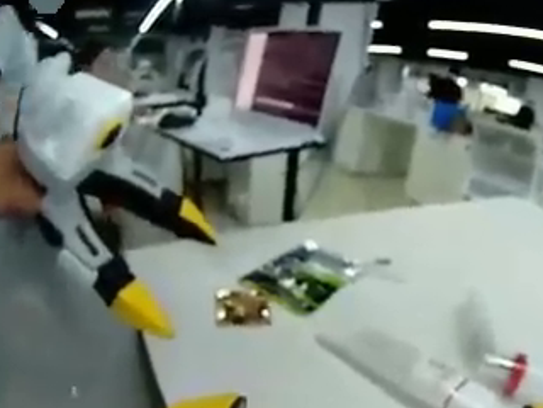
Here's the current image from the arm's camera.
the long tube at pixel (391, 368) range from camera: 29.5 centimetres
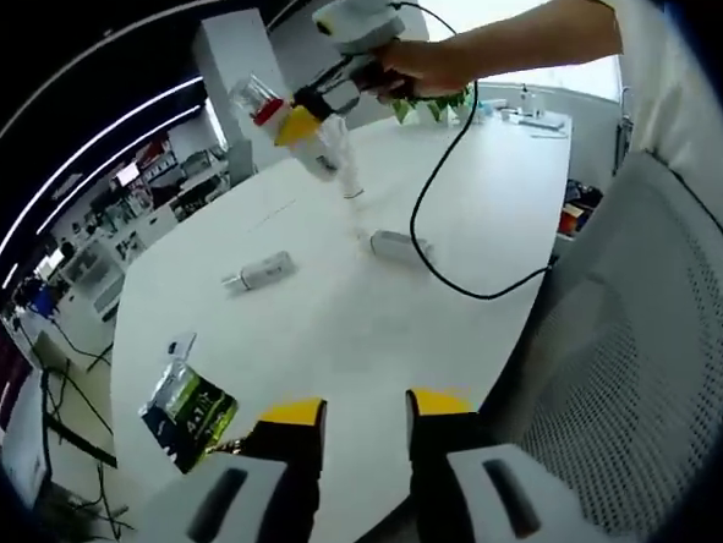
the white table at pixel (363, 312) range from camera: 28.9 centimetres
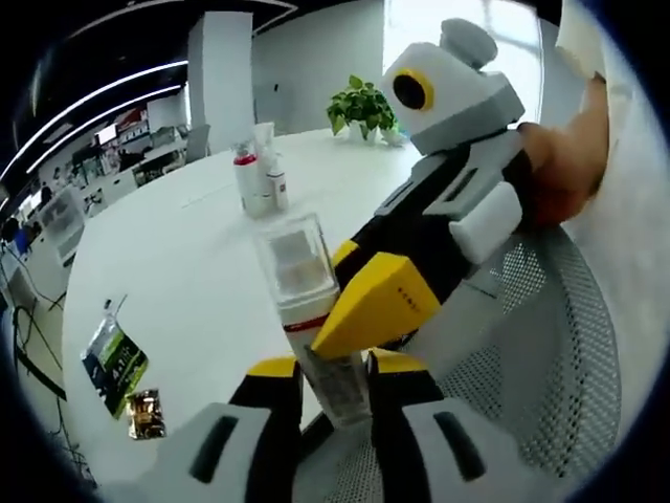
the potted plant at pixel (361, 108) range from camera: 85.1 centimetres
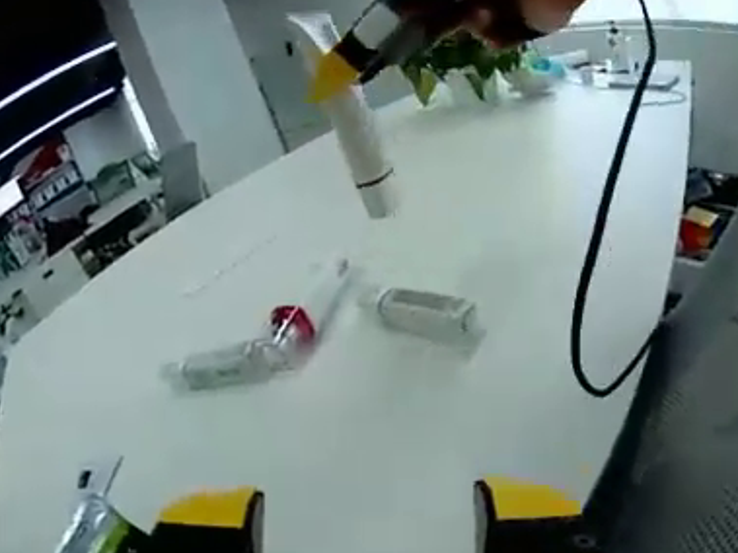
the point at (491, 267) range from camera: 39.9 centimetres
